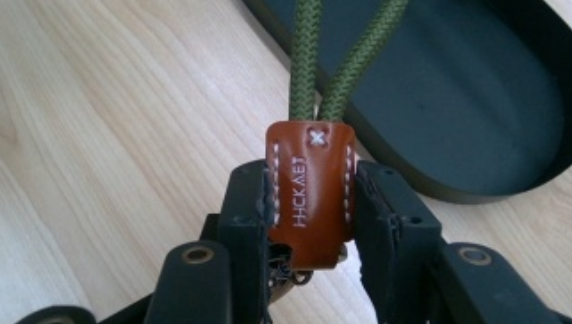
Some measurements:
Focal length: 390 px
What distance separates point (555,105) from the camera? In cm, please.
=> 27.1 centimeters
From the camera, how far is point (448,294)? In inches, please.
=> 2.6 inches
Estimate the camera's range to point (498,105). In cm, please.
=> 26.9 centimeters
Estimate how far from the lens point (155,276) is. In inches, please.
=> 9.0 inches
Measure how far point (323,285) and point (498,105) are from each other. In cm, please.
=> 17.2 centimeters
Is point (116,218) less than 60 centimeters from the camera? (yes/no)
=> yes
